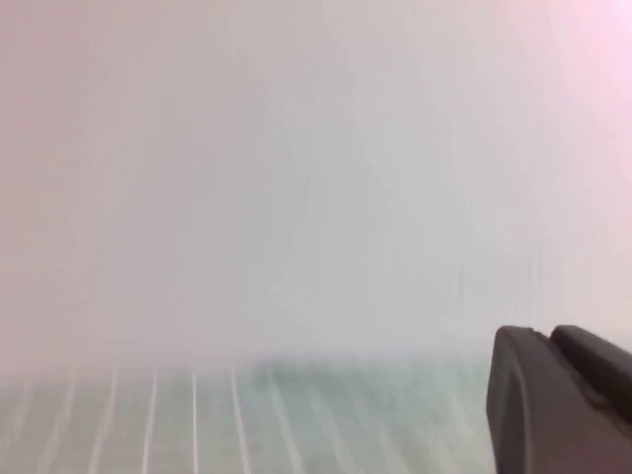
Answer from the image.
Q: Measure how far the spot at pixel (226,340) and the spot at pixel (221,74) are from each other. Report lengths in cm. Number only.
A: 30.7
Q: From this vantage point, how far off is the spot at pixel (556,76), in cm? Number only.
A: 68.8
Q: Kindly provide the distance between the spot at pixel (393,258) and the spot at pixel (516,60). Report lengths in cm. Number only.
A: 26.2
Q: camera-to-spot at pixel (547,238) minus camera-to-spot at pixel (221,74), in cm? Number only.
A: 12.8
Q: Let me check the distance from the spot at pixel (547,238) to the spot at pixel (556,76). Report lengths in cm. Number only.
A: 19.6
